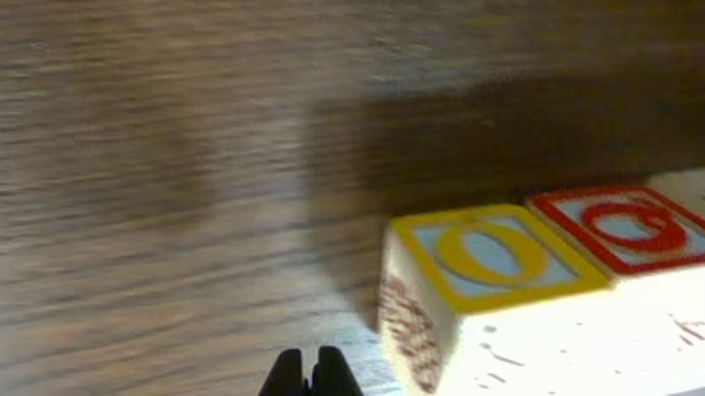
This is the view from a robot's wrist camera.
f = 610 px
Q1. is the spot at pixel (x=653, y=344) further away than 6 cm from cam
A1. yep

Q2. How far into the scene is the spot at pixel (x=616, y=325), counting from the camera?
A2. I'd say 10.7 cm.

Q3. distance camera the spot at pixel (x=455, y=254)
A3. It's about 10.9 cm away.

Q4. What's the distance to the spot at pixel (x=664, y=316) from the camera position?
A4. About 11.0 cm.

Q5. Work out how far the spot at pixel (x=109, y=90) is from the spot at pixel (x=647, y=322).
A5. The distance is about 9.8 cm.

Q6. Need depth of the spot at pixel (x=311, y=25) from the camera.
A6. I'd estimate 9.8 cm.

